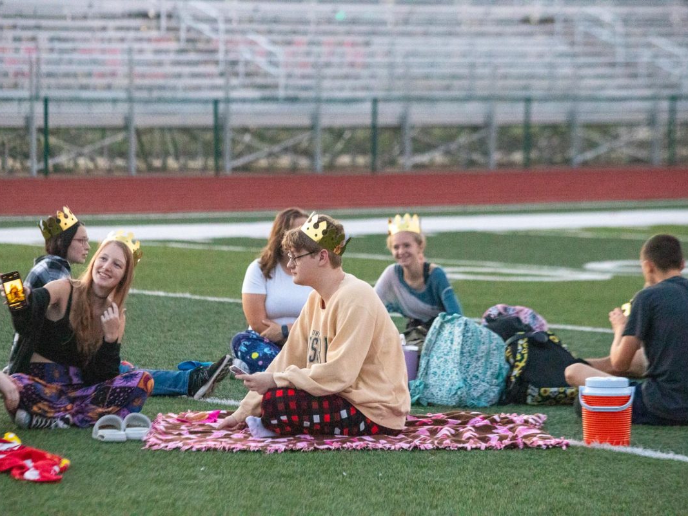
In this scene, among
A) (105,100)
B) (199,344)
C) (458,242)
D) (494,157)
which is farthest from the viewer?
(494,157)

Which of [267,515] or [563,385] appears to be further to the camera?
[563,385]

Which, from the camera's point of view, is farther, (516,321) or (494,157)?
(494,157)

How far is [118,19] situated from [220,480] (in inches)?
1689

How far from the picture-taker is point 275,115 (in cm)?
4887

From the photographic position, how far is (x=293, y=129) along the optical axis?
163 feet

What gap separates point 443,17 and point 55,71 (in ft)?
54.8

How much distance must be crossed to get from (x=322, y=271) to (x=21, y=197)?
1167 inches

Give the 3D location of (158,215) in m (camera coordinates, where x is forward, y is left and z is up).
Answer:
(39.98, 3.18, 0.73)

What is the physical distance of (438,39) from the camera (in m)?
58.0

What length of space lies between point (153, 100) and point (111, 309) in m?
34.0

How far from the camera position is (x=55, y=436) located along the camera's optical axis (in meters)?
11.2

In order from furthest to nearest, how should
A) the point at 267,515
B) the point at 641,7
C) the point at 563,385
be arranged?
1. the point at 641,7
2. the point at 563,385
3. the point at 267,515

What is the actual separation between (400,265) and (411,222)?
0.31 m

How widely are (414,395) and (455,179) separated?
115 feet

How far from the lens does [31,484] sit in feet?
31.2

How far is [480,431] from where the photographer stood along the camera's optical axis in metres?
11.4

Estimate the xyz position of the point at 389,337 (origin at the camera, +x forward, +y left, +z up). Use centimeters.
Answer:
(1088, -21, -37)

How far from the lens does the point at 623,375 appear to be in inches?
543

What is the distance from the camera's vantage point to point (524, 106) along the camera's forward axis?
54.1 meters

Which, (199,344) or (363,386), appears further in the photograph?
(199,344)

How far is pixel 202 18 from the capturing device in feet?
180

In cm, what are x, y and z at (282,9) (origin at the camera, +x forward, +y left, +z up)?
(5727, 151, 612)
